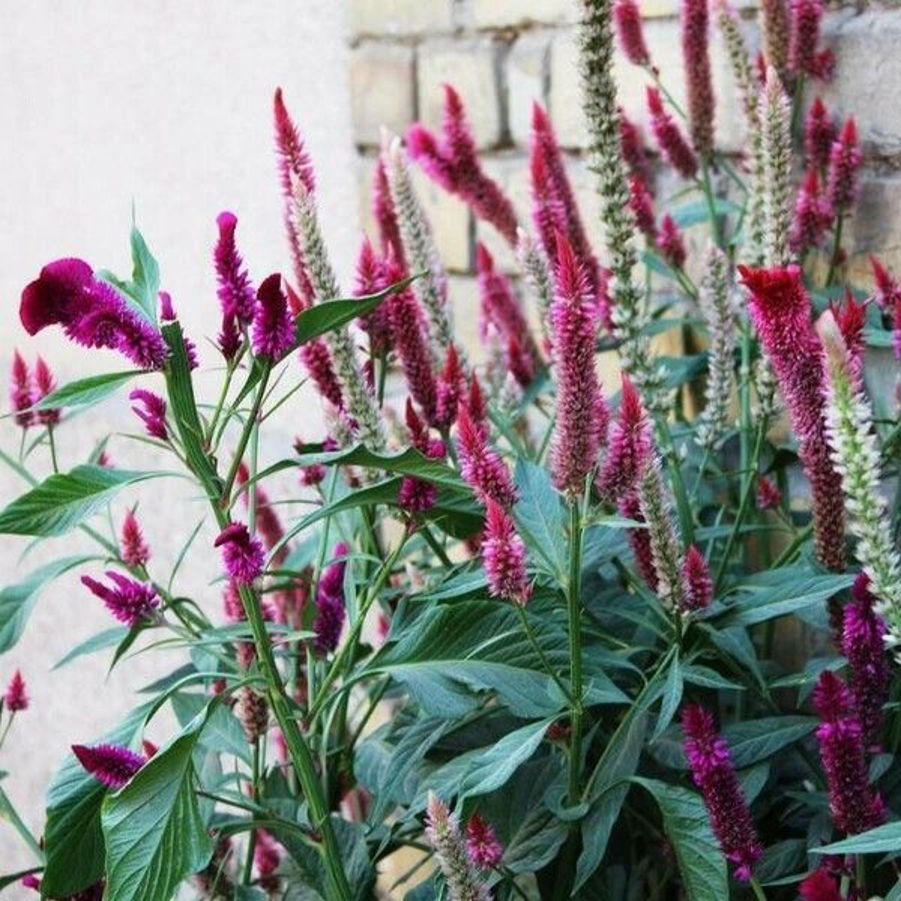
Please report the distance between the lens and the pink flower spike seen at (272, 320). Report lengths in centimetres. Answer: 132.9 centimetres
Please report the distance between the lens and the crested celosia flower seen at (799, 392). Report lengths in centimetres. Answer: 134.4 centimetres
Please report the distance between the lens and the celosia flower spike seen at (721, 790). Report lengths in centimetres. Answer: 136.7 centimetres
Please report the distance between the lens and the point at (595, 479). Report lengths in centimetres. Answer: 138.3 centimetres
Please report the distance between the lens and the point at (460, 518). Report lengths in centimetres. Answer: 149.7 centimetres
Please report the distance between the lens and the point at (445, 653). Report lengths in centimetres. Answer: 142.4 centimetres
